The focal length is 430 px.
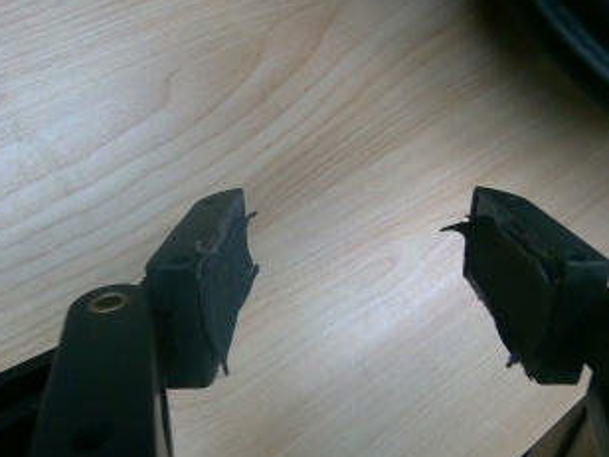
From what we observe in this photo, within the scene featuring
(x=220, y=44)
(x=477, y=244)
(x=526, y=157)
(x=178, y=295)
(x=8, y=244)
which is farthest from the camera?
(x=526, y=157)

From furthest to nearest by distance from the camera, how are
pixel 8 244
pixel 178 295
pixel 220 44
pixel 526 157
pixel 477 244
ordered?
pixel 526 157 > pixel 220 44 > pixel 8 244 > pixel 477 244 > pixel 178 295

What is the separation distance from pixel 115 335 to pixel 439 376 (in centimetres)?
18.6

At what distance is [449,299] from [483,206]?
0.428 feet

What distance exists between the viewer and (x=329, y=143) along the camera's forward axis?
0.704 ft

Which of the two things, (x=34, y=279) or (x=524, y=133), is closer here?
(x=34, y=279)

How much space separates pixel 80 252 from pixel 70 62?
84mm

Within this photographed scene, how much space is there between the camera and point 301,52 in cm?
21.7

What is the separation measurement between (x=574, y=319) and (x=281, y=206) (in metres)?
0.15

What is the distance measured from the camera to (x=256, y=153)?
0.21 metres

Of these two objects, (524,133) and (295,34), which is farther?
(524,133)

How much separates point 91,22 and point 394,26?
15.0 cm

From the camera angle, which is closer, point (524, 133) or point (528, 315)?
point (528, 315)

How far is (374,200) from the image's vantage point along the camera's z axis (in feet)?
0.71

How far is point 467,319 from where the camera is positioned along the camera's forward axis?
22.1 centimetres

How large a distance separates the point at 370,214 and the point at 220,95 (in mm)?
93

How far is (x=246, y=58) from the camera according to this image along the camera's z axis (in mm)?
210

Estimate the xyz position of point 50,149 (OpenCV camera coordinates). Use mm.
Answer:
(-109, -34, 188)

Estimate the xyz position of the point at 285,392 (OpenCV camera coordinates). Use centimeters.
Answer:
(-0.8, 7.6, 19.8)

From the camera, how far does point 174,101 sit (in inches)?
7.91

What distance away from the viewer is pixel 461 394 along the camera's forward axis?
0.708 ft

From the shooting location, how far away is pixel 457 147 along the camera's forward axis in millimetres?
230

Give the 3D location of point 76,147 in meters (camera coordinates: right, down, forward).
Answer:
(-0.099, -0.035, 0.190)
